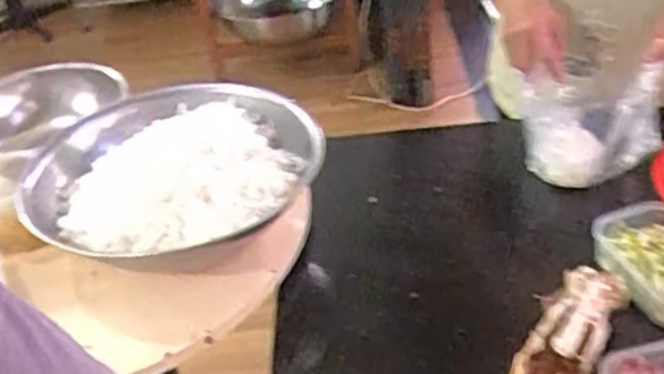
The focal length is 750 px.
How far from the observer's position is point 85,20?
101.89 inches

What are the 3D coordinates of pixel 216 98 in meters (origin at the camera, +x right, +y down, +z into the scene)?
(-0.157, -0.121, 1.021)

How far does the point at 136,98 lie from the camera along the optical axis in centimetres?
106.9

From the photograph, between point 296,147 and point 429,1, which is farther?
point 429,1

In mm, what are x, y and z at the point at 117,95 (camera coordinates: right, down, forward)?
(-311, -132, 1090)

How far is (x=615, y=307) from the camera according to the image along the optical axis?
2.633 ft

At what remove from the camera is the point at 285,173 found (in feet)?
3.042

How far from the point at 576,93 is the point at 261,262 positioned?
0.472 metres

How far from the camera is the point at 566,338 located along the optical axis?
0.720 metres

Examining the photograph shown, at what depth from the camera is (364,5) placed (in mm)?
2319

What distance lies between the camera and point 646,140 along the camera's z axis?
99.9 centimetres

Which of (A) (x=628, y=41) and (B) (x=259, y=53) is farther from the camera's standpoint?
(B) (x=259, y=53)

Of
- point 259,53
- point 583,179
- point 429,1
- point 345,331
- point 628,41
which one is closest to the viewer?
point 628,41

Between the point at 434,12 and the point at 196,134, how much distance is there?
1.279 m

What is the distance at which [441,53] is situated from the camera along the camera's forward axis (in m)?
2.242

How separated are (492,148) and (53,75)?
0.665 m

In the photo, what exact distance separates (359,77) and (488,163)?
1.395m

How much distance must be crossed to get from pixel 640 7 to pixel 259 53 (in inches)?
67.35

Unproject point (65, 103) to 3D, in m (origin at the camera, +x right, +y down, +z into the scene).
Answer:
(-0.397, -0.124, 1.125)

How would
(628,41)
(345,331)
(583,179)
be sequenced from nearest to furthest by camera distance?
(628,41)
(583,179)
(345,331)

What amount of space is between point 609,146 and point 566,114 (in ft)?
0.228

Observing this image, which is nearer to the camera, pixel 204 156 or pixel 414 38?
pixel 204 156

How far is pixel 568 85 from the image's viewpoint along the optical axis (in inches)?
38.84
